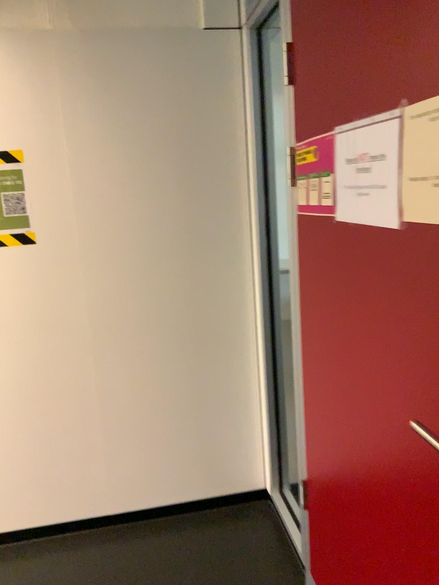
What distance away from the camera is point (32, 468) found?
84.2 inches

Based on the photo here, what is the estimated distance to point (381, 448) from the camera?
1.13 m

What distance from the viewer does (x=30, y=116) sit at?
6.24 ft

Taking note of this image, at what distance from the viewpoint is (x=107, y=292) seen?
206cm

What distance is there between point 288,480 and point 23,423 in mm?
1244

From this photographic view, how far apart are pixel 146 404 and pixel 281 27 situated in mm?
1628

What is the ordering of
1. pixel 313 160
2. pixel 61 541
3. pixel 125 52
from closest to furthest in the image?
pixel 313 160 → pixel 125 52 → pixel 61 541

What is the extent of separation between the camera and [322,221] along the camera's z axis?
1374 mm

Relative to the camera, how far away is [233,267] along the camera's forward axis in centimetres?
215

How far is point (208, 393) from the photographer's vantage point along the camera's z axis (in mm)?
2225

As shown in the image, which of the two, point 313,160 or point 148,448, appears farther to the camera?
point 148,448

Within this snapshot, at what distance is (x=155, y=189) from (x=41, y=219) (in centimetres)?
47

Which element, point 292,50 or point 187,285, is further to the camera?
point 187,285

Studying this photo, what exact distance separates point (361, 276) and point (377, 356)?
19 cm

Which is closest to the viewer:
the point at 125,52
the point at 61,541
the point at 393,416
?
the point at 393,416

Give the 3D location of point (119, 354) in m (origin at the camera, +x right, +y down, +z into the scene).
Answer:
(-0.43, 0.29, 2.12)

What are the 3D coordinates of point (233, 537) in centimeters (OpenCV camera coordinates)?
(7, 111, 217)

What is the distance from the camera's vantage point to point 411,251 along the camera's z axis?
919 millimetres

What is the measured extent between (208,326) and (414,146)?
1.43m

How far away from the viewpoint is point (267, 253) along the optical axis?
6.85 ft

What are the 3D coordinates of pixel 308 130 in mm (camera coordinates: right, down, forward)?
(264, -456, 1433)

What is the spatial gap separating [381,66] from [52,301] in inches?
61.0

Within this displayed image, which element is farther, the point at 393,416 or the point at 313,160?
the point at 313,160
